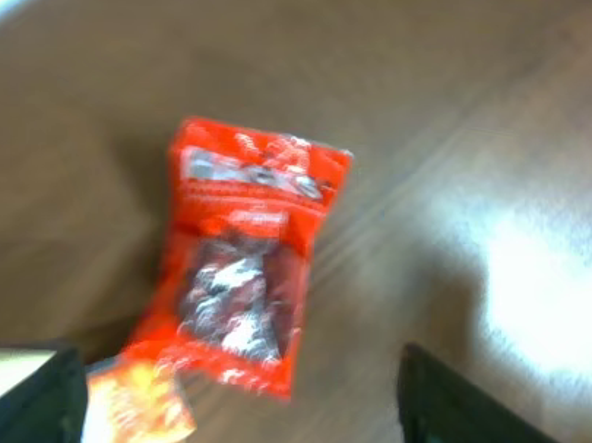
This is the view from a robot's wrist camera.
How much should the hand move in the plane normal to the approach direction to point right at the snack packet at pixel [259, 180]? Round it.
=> It's 1 cm right and 4 cm down in the gripper's frame.
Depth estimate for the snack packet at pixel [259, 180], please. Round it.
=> Maybe 29 cm.
